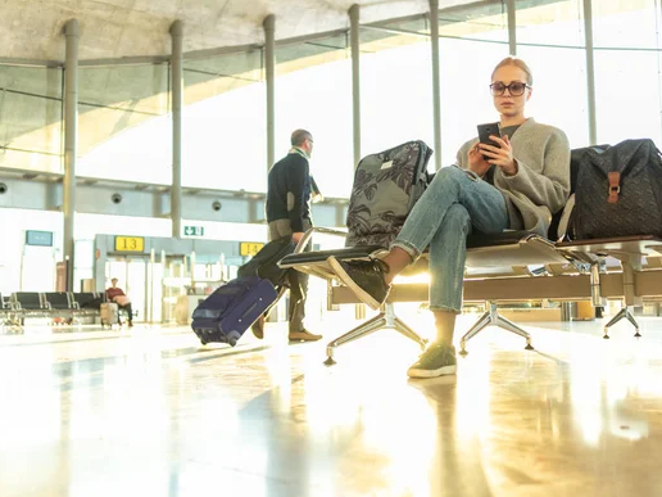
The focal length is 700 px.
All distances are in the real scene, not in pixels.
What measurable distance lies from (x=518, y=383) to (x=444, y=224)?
0.62m

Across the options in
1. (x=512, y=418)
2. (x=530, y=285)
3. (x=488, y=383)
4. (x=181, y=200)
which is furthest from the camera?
(x=181, y=200)

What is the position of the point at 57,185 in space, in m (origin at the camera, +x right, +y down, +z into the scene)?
(-6.22, -1.43, 16.09)

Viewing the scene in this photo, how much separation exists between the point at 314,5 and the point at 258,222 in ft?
17.6

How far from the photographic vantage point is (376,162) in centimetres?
332

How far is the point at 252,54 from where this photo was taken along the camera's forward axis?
674 inches

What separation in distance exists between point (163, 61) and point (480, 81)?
25.2ft

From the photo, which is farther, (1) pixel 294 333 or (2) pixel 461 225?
(1) pixel 294 333

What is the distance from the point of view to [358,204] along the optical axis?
3260 mm

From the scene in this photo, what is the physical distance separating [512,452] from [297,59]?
16.4 meters

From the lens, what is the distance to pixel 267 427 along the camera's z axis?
150 cm

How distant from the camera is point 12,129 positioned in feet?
52.9

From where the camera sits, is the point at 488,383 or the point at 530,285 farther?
the point at 530,285

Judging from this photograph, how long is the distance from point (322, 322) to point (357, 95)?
6.23 metres

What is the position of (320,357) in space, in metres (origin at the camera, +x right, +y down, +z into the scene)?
(-0.06, 0.56, 3.62)

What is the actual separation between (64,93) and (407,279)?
1412 centimetres

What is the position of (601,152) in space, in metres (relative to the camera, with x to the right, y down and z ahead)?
(1.02, -0.36, 2.61)

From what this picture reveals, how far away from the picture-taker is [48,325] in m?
16.4

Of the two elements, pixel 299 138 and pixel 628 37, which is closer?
pixel 299 138

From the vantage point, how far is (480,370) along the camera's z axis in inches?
108

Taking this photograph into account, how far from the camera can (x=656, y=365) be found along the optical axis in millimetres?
2955

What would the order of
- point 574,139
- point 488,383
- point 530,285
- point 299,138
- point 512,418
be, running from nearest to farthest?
1. point 512,418
2. point 488,383
3. point 530,285
4. point 299,138
5. point 574,139

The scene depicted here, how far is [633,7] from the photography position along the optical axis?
1379cm
